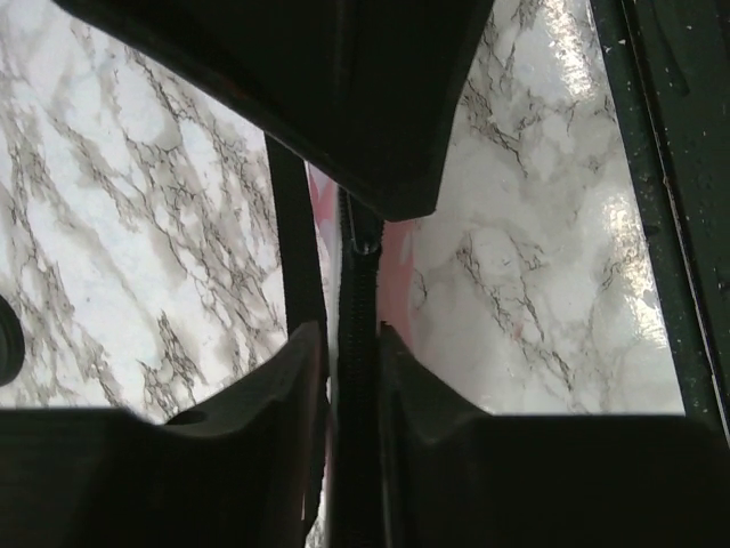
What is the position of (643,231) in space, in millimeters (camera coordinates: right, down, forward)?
(177, -31, 283)

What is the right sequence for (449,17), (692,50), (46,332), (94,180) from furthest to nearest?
(46,332) → (94,180) → (692,50) → (449,17)

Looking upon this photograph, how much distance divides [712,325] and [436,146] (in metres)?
0.289

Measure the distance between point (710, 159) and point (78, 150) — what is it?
47.5cm

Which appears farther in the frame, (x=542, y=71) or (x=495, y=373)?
(x=495, y=373)

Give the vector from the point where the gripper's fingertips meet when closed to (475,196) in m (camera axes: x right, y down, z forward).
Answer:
(0.080, -0.075, 0.157)

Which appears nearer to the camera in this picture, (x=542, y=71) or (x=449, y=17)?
(x=449, y=17)

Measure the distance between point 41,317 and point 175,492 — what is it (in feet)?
1.580

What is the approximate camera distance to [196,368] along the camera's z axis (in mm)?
391

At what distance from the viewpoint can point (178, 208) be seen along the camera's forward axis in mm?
368

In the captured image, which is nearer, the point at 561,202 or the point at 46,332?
the point at 561,202

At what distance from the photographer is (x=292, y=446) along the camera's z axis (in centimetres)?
9.8

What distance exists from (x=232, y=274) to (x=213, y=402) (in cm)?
29.4

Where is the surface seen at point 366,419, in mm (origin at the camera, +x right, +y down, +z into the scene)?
(0, 39, 126)

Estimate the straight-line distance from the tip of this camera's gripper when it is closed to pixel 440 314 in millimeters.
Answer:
187

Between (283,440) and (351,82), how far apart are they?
0.069 m

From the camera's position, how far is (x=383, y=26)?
0.238 feet

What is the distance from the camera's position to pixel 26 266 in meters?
0.423

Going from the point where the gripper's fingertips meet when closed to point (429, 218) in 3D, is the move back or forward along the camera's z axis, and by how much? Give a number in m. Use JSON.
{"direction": "forward", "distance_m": 0.167}

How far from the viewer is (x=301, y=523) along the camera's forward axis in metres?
0.112

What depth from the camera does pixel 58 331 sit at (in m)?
0.426

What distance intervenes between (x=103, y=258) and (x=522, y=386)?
0.370 metres

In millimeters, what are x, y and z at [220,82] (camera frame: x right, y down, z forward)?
(-22, -30, 67)

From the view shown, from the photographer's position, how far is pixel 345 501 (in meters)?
0.123

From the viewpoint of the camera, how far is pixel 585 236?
11.51 inches

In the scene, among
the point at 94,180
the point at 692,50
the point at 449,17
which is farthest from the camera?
the point at 94,180

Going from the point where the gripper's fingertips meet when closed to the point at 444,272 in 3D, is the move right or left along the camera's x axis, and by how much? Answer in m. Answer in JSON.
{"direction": "right", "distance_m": 0.061}
